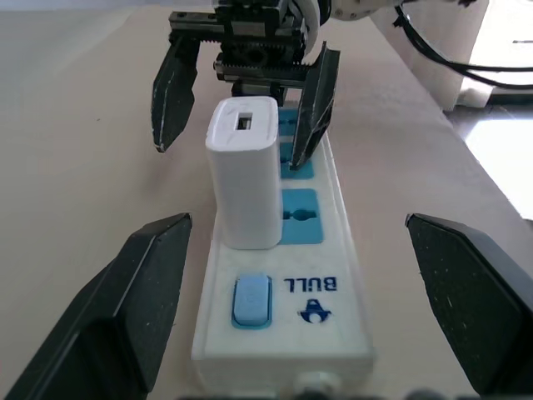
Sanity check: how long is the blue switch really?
2.0 cm

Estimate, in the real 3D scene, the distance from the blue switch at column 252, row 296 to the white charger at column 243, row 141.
5.4 cm

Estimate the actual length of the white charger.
6.0 cm

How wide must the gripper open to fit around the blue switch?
1.3 cm

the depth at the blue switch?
11.7 cm

